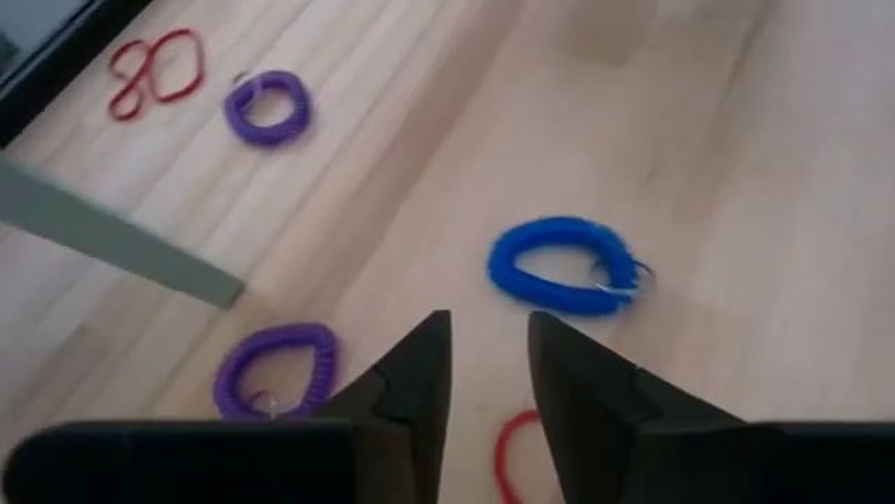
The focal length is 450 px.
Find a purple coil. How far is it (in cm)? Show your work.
Position in the image: (262, 135)
Edges: (231, 126), (307, 92)
Apparent size = √((307 - 231)² + (126 - 92)²) = 83 px
Real size ≈ 4.6 cm
Depth = focal length × real size / apparent size = 450 × 4.6 / 83 = 24.9 cm
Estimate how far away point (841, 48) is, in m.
0.206
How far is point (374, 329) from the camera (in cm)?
19.1
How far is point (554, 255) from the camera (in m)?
0.188
